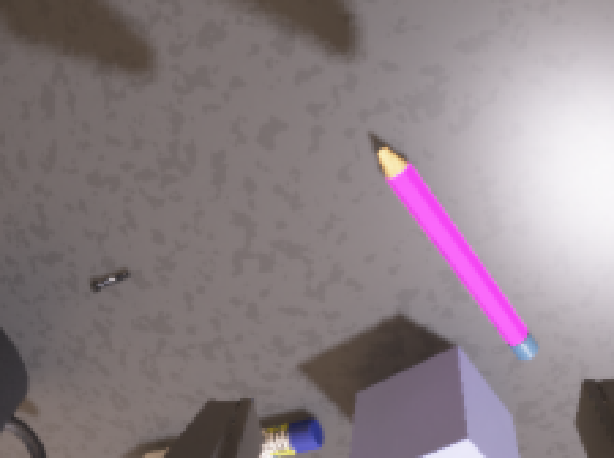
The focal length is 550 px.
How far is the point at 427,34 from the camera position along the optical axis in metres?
0.164

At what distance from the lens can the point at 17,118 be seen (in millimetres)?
202

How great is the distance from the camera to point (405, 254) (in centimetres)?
20.1

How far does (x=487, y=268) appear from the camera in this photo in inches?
7.77

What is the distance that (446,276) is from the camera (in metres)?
0.202

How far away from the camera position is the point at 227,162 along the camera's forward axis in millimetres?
196

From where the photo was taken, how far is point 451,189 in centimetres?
18.6

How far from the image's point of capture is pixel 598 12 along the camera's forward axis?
0.148m

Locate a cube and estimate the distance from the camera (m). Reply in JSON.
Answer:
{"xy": [435, 448], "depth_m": 0.176}

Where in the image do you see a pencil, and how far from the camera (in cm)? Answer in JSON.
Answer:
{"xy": [457, 252], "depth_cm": 18.6}
